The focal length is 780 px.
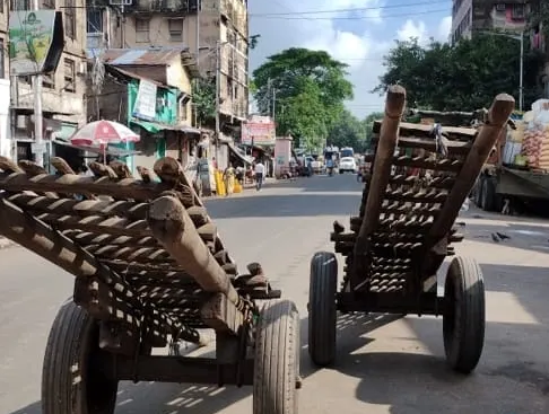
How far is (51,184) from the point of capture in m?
3.13

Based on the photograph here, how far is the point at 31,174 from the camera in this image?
3218 mm

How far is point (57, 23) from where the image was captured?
19784 millimetres

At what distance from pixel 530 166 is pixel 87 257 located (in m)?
22.8

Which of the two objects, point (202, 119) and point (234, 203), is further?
point (202, 119)

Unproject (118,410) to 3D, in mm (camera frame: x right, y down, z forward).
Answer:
(-1123, 1460, 5524)

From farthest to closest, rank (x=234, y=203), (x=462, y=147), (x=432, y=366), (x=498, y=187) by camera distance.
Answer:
(x=234, y=203)
(x=498, y=187)
(x=432, y=366)
(x=462, y=147)

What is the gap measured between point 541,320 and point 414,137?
4.82 m

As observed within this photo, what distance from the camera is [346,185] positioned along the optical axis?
45.8 metres

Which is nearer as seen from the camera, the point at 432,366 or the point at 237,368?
the point at 237,368

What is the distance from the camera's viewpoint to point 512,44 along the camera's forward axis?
44.8 meters

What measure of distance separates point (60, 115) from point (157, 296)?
23.7 metres

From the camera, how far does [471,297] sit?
21.3ft

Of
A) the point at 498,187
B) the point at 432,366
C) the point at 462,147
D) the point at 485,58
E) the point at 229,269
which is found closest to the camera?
the point at 229,269

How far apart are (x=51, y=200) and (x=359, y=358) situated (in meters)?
4.48

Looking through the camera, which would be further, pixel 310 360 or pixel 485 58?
pixel 485 58

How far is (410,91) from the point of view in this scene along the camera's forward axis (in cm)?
4707

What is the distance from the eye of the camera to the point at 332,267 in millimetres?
6861

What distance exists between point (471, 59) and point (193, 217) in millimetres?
43169

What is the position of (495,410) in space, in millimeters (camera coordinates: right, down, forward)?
(1611, 1485, 5694)

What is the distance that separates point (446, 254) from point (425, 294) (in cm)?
64

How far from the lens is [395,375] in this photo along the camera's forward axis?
6613 mm

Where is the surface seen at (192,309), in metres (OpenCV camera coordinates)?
(-0.49, 0.61, 4.59)
